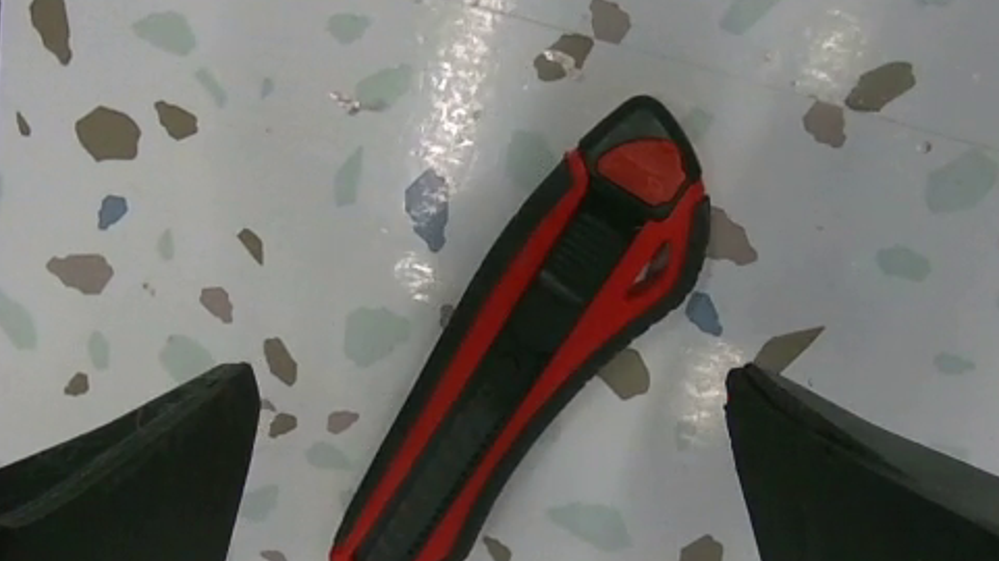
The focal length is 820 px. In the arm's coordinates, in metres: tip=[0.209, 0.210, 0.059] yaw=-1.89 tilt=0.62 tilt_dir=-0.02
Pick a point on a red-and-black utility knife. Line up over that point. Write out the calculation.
Red-and-black utility knife: pixel (520, 372)
Going straight down, the gripper lands at: (520, 319)
Offset right in the picture ≈ 0.000 m
Offset up in the picture ≈ -0.013 m
Picture right, in the arm's axes = (cos(yaw), sin(yaw)) = (cos(-1.89), sin(-1.89)) = (-0.314, -0.949)
Picture up, in the arm's axes = (-sin(yaw), cos(yaw)) = (0.949, -0.314)
Move = offset right × picture right + offset up × picture up = 0.000 × (-0.314, -0.949) + (-0.013) × (0.949, -0.314) = (-0.012, 0.004) m
New position = tip + move = (0.209, 0.210) + (-0.012, 0.004) = (0.197, 0.214) m
Length of the move = √((-0.012)² + 0.004²) = 0.013 m
Already lined up (within 0.02 m)? 0.013 < 0.02, so yes
